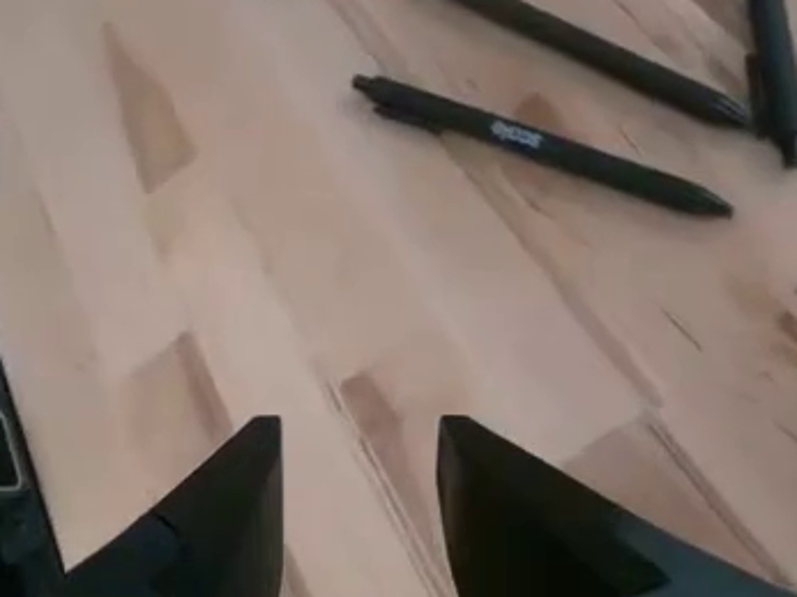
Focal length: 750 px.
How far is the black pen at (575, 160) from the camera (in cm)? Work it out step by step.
Real span ≈ 13.9 cm
Edges: (355, 87), (731, 212)
Apparent span = √((731 - 355)² + (212 - 87)²) = 396 px
Depth = focal length · real span / apparent span = 750 · 13.9 / 396 = 26.3 cm
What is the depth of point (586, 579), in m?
0.06
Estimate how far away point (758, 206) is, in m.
0.23
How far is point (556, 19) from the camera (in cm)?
26.3
